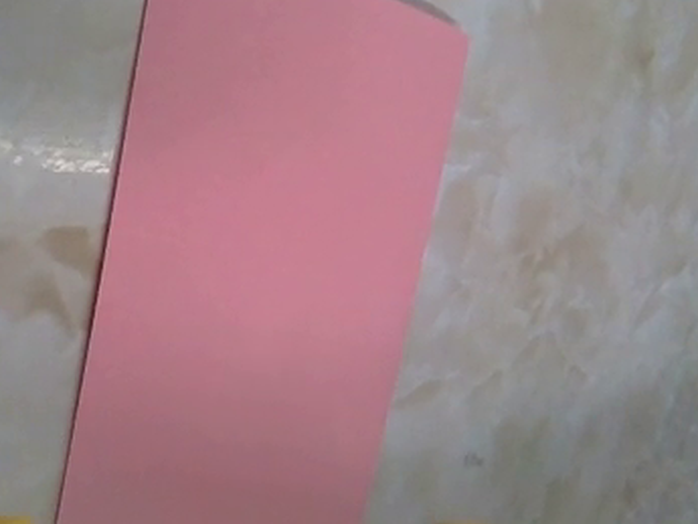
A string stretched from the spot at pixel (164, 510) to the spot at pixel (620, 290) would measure 225 millimeters.
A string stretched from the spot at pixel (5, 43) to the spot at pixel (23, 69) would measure 5 millimeters.
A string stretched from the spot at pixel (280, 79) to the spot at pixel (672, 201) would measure 240 millimeters.
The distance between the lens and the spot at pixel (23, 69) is 122 millimeters.
